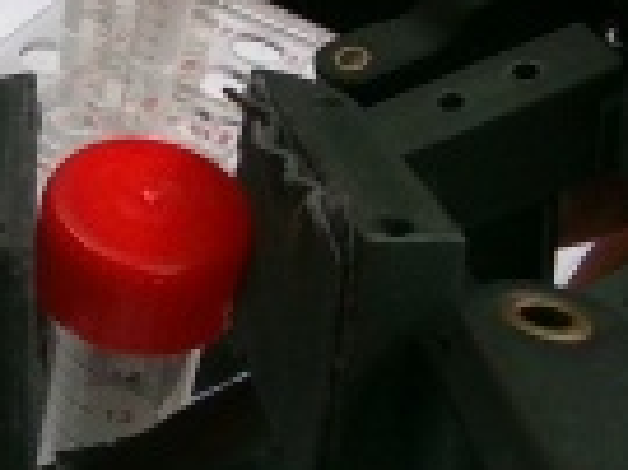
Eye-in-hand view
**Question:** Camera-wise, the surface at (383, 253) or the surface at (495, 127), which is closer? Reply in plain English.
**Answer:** Comparing how far the surface at (383, 253) and the surface at (495, 127) are from the camera, the nearer is the surface at (383, 253).

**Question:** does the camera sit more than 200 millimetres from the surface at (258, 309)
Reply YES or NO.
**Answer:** NO.

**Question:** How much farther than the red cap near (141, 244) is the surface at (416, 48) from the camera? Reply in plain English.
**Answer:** The additional distance from the camera to the surface at (416, 48), beyond the red cap near (141, 244), is 62 millimetres.

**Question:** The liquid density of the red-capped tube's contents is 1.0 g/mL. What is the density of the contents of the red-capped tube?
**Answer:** 1.0 g/mL.

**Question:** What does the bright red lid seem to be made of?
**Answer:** Smooth, shiny plastic.

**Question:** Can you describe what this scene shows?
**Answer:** A dark gripper has its two jaws on either side of a clear tube topped with a bright red lid. Behind it are more clear tubes and a pale surface with holes in it. The gripper's jaw on the right has a ragged, worn edge.

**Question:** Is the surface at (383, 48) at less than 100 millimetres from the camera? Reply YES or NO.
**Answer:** NO.

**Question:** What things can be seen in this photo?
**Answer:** There is a red-capped clear tube, some other clear tubes, a pale surface with holes, and a dark gripper.

